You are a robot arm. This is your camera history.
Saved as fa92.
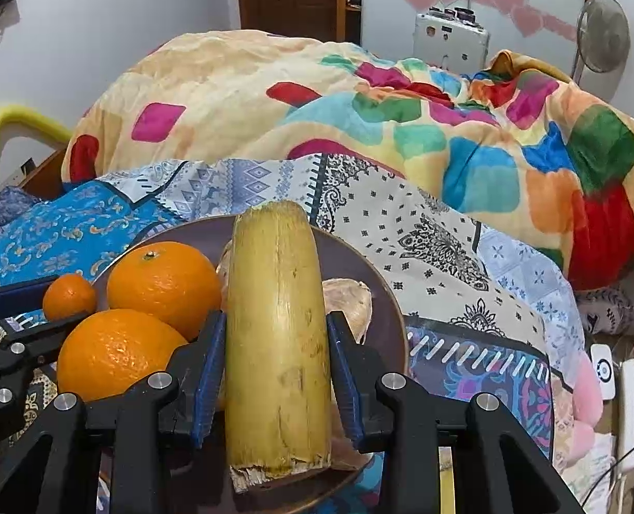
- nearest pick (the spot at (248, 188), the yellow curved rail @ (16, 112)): the spot at (248, 188)
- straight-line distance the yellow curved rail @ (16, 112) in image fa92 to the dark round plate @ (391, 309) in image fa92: 52.7 inches
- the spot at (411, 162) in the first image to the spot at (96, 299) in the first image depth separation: 9.9 inches
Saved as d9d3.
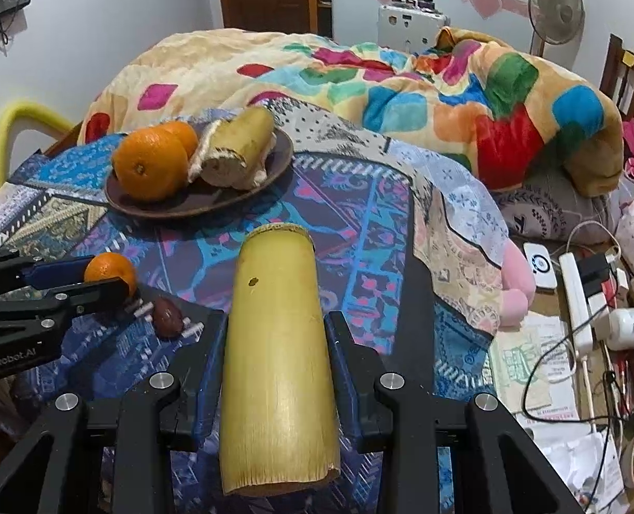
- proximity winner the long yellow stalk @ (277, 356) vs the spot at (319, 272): the long yellow stalk @ (277, 356)
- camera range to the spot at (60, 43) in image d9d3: 34.1 inches
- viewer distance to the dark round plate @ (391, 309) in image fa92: 6.7 inches
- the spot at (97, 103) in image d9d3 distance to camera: 24.6 inches
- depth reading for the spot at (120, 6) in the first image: 39.2 inches
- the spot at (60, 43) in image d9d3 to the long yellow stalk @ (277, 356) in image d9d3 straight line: 67.5 inches
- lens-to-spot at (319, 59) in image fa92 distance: 25.4 inches
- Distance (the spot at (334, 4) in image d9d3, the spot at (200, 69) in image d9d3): 58.1 inches
